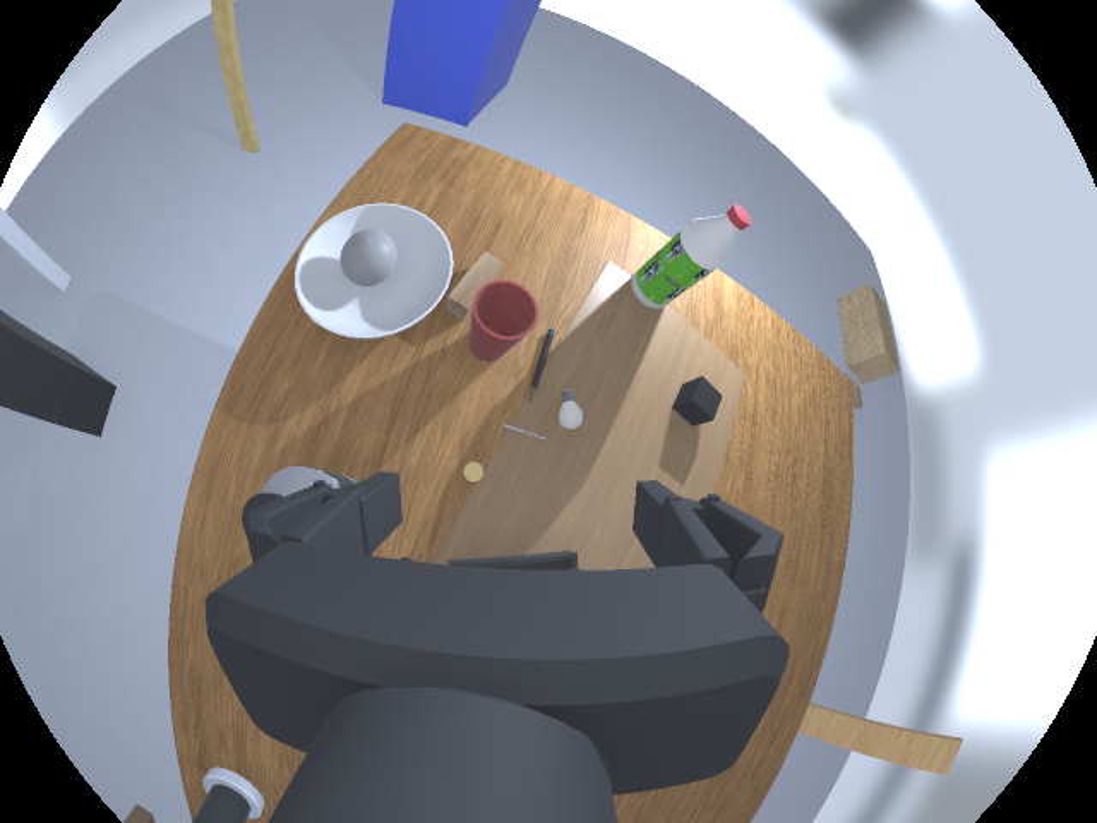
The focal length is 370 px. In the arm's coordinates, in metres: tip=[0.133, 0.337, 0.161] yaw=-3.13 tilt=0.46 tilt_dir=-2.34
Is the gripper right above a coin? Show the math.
Coin: pixel (473, 472)
Where the gripper would land: (454, 495)
Gap right in the picture ≈ 0.019 m
Gap up in the picture ≈ 0.027 m
Picture right, in the arm's axes = (cos(yaw), sin(yaw)) = (cos(-3.13), sin(-3.13)) = (-1.000, -0.012)
Picture up, in the arm's axes = (-sin(yaw), cos(yaw)) = (0.012, -1.000)
Move = gap right × picture right + gap up × picture up = 0.019 × (-1.000, -0.012) + 0.027 × (0.012, -1.000) = (-0.019, -0.027) m
Target = tip + move = (0.133, 0.337) + (-0.019, -0.027) = (0.114, 0.310) m
Distance to move = √((-0.019)² + (-0.027)²) = 0.033 m
Lined up (within 0.02 m)? 0.033 ≥ 0.02, so no
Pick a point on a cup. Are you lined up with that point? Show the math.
Cup: pixel (503, 318)
Where the gripper would land: (454, 495)
Gap right in the picture ≈ 0.036 m
Gap up in the picture ≈ 0.199 m
Picture right, in the arm's axes = (cos(yaw), sin(yaw)) = (cos(-3.13), sin(-3.13)) = (-1.000, -0.012)
Picture up, in the arm's axes = (-sin(yaw), cos(yaw)) = (0.012, -1.000)
Move = gap right × picture right + gap up × picture up = 0.036 × (-1.000, -0.012) + 0.199 × (0.012, -1.000) = (-0.034, -0.199) m
Target = tip + move = (0.133, 0.337) + (-0.034, -0.199) = (0.099, 0.138) m
Distance to move = √((-0.034)² + (-0.199)²) = 0.202 m
Lined up (within 0.02 m)? 0.202 ≥ 0.02, so no
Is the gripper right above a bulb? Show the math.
Bulb: pixel (569, 412)
Where the gripper would land: (454, 495)
Gap right in the picture ≈ 0.120 m
Gap up in the picture ≈ 0.098 m
Picture right, in the arm's axes = (cos(yaw), sin(yaw)) = (cos(-3.13), sin(-3.13)) = (-1.000, -0.012)
Picture up, in the arm's axes = (-sin(yaw), cos(yaw)) = (0.012, -1.000)
Move = gap right × picture right + gap up × picture up = 0.120 × (-1.000, -0.012) + 0.098 × (0.012, -1.000) = (-0.119, -0.099) m
Target = tip + move = (0.133, 0.337) + (-0.119, -0.099) = (0.014, 0.238) m
Distance to move = √((-0.119)² + (-0.099)²) = 0.155 m
Lined up (within 0.02 m)? 0.155 ≥ 0.02, so no
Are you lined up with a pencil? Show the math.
Pencil: pixel (540, 362)
Where the gripper would land: (454, 495)
Gap right in the picture ≈ 0.090 m
Gap up in the picture ≈ 0.159 m
Picture right, in the arm's axes = (cos(yaw), sin(yaw)) = (cos(-3.13), sin(-3.13)) = (-1.000, -0.012)
Picture up, in the arm's axes = (-sin(yaw), cos(yaw)) = (0.012, -1.000)
Move = gap right × picture right + gap up × picture up = 0.090 × (-1.000, -0.012) + 0.159 × (0.012, -1.000) = (-0.088, -0.160) m
Target = tip + move = (0.133, 0.337) + (-0.088, -0.160) = (0.045, 0.177) m
Distance to move = √((-0.088)² + (-0.160)²) = 0.183 m
Lined up (within 0.02 m)? 0.183 ≥ 0.02, so no
